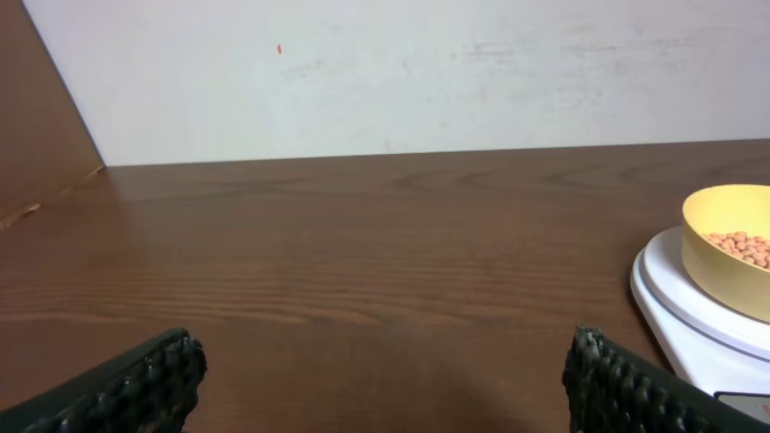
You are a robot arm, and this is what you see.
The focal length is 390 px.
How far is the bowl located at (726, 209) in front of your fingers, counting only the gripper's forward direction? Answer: approximately 20.1 centimetres
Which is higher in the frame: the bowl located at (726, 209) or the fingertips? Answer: the bowl located at (726, 209)
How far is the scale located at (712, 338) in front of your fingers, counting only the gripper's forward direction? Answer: approximately 12.1 centimetres
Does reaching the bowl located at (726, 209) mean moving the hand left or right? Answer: right
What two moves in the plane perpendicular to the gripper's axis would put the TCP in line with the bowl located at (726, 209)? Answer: 26.3 centimetres right, 5.5 centimetres down
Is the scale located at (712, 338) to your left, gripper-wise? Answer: no
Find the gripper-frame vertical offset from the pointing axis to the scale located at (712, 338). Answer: 11.0 centimetres down
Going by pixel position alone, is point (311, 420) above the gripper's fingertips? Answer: no
